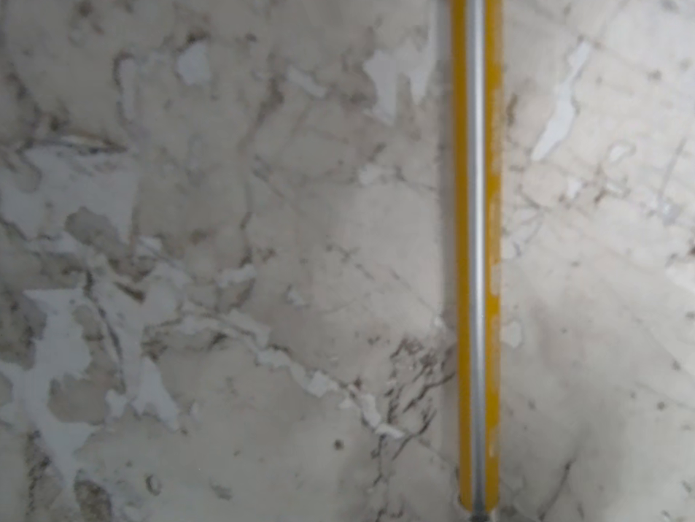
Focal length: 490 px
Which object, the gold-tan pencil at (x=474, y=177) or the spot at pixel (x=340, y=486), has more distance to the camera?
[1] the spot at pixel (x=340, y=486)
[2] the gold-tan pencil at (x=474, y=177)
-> [1]
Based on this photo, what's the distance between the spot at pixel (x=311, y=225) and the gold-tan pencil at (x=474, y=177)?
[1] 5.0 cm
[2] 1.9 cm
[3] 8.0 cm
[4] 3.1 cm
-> [4]
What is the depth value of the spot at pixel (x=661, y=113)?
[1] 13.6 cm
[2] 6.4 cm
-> [2]
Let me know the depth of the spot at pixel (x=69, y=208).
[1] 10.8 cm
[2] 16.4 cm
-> [1]
